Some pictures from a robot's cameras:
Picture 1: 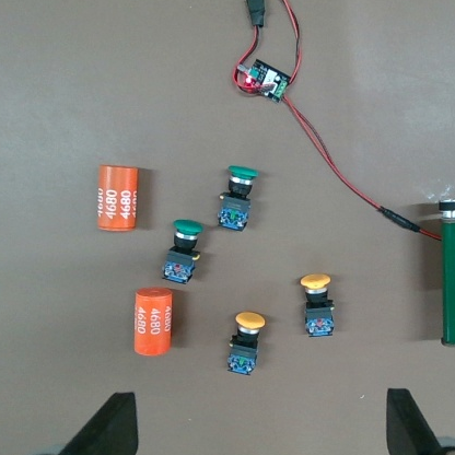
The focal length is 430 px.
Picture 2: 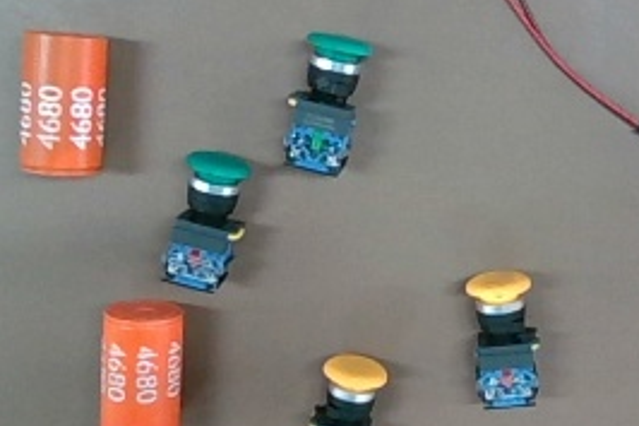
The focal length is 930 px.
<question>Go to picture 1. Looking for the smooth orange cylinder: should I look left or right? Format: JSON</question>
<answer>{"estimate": "left"}</answer>
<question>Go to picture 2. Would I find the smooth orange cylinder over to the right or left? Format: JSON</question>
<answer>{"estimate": "left"}</answer>
